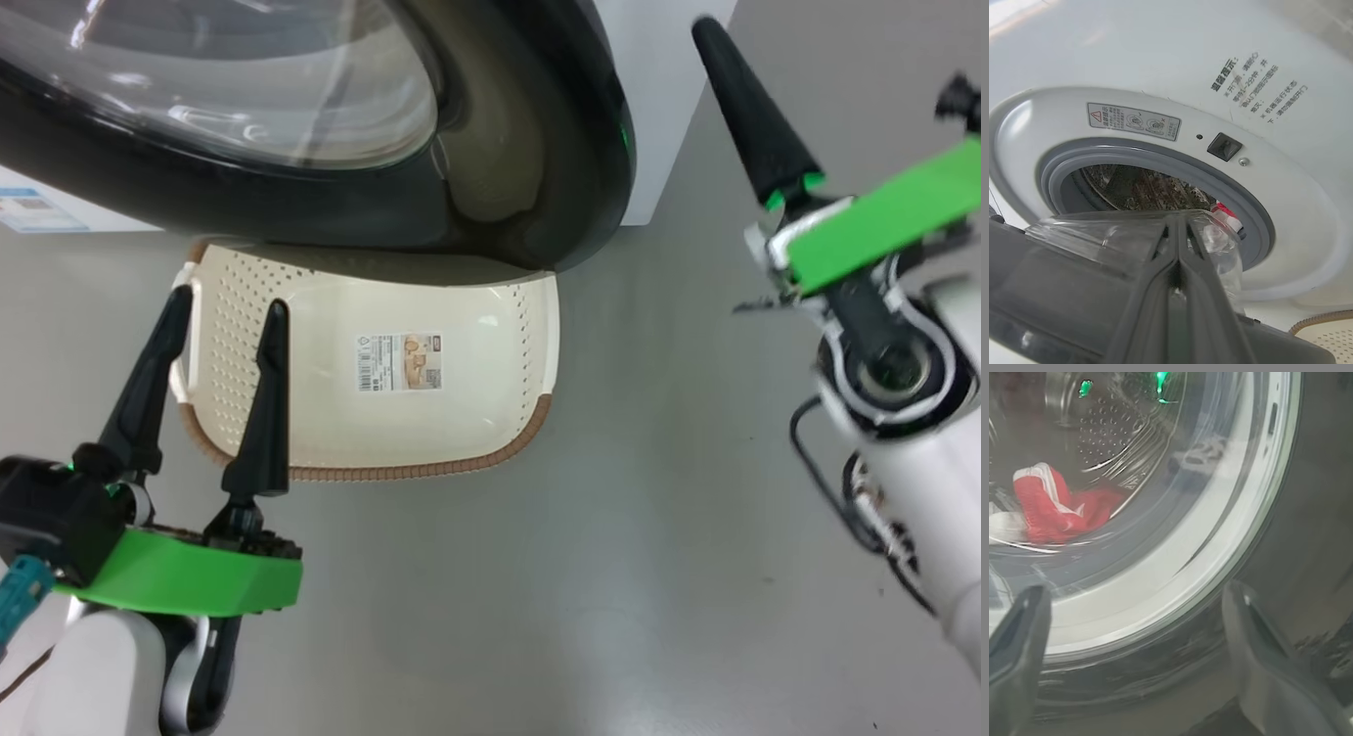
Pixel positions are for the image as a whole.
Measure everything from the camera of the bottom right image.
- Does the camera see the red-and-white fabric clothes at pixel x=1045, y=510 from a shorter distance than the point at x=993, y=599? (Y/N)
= N
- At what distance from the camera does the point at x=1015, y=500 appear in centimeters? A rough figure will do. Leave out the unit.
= 38
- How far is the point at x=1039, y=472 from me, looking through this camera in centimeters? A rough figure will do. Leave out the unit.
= 37
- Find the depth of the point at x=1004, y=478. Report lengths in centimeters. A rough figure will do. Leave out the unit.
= 37
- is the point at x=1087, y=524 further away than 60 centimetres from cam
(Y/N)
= N
